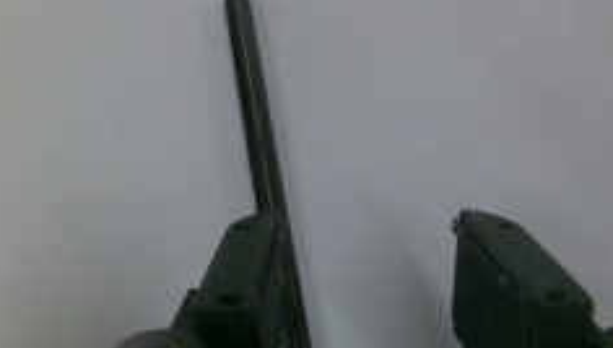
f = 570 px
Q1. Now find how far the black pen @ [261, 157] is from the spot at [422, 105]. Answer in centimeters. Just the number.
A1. 4.4

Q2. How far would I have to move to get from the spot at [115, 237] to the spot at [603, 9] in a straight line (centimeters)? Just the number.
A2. 14.2

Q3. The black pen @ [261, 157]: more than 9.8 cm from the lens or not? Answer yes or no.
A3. yes

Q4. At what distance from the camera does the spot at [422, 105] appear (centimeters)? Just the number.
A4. 14.8

